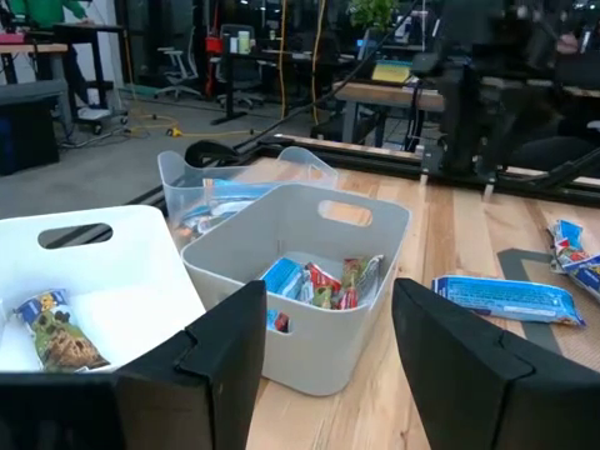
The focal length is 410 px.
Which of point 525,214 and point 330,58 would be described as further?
point 330,58

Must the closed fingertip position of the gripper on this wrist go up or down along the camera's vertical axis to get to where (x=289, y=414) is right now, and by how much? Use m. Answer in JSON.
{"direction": "down", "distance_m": 0.106}

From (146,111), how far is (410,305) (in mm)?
5221

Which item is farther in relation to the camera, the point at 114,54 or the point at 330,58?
the point at 114,54

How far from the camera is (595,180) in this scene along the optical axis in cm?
72.5

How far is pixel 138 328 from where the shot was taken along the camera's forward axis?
0.329m

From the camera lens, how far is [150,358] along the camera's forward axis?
6.4cm

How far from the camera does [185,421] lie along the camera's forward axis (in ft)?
0.161

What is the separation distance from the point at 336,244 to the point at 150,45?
19.021 ft

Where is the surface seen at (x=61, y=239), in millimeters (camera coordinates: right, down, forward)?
(-207, 13, 346)

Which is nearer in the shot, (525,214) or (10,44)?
(525,214)

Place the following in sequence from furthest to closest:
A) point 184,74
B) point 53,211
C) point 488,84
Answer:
point 184,74 > point 53,211 > point 488,84

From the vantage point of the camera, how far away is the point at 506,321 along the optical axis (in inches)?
14.76

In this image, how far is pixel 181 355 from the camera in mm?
65

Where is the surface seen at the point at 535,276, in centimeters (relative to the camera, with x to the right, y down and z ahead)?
(26.2, 5.8, 44.9)

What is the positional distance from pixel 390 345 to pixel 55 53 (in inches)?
154.32

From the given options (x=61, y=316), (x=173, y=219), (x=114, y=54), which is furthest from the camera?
(x=114, y=54)

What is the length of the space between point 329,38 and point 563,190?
320.4 centimetres

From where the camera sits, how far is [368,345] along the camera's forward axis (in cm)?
33.7

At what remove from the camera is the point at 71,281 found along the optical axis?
0.352 meters

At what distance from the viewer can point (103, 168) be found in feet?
10.109

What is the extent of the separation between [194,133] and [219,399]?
166.92 inches

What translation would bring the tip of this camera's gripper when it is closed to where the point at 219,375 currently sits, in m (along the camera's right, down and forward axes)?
(-0.021, 0.003, -0.047)

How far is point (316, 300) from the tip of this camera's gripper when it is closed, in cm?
24.9

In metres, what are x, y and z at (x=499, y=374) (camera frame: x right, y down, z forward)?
(0.030, 0.022, 0.060)

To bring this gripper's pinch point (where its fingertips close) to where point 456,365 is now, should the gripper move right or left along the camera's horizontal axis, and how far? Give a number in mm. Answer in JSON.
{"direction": "right", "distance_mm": 19}

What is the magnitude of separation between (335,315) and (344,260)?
19.6cm
